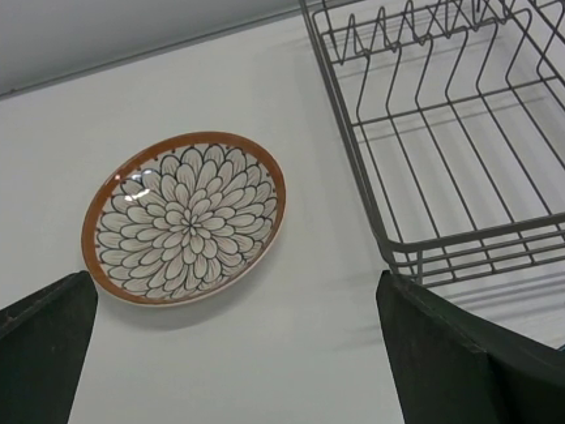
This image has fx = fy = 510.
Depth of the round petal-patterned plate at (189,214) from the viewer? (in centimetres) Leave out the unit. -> 52.2
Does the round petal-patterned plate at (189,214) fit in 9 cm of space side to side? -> no
